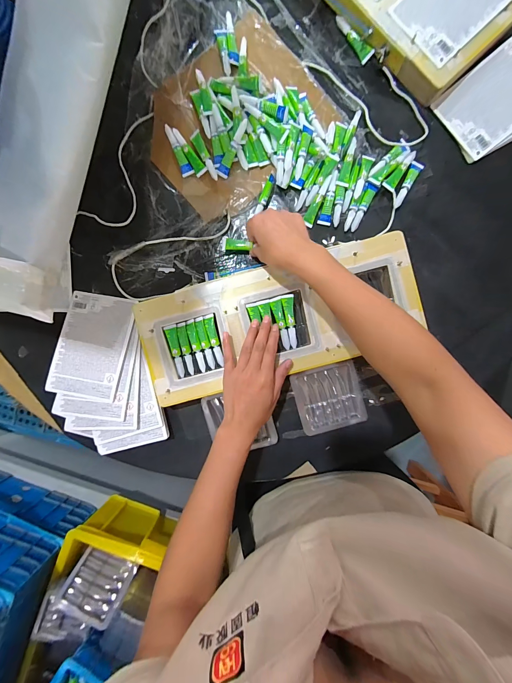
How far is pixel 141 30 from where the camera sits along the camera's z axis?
0.466m

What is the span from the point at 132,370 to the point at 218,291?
7.53 inches

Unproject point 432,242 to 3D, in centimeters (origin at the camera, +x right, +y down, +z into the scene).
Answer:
(28.6, -16.0, 46.6)

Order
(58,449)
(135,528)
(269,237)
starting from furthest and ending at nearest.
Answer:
1. (58,449)
2. (135,528)
3. (269,237)

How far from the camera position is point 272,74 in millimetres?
456

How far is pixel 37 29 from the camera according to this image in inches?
11.64

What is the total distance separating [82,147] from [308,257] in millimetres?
300

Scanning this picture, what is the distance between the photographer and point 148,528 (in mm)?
595

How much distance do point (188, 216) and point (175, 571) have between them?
49.2 centimetres

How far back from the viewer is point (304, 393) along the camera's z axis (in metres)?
0.463

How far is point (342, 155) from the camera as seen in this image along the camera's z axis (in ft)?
1.497

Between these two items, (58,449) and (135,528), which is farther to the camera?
(58,449)

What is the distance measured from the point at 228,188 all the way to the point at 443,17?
386 mm

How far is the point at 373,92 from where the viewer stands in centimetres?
46.2

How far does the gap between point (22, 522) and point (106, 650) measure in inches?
11.50

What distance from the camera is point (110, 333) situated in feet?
1.534

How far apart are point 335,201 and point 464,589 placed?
47.3 cm

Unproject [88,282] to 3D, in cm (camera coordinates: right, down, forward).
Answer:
(-28.3, -9.9, 48.4)

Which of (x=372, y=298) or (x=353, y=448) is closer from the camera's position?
(x=372, y=298)

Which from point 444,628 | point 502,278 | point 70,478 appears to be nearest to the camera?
point 444,628

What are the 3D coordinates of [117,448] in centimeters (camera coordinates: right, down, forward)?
(-22.5, 17.4, 46.8)

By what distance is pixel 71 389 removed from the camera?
1.501 feet

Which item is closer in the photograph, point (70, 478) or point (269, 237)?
point (269, 237)
